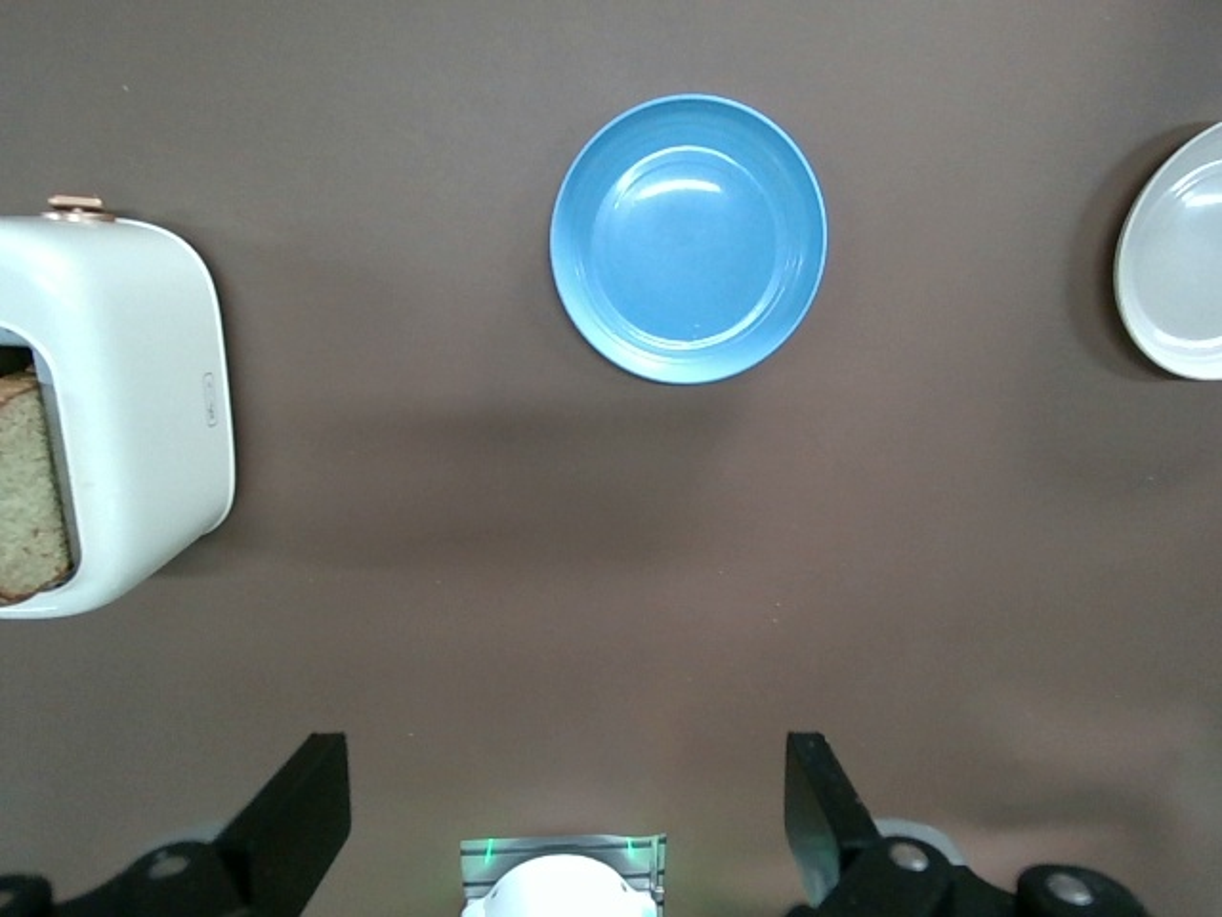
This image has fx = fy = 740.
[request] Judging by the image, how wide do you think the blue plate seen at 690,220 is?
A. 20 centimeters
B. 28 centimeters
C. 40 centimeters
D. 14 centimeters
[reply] A
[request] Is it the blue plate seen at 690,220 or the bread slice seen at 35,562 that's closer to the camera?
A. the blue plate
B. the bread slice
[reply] B
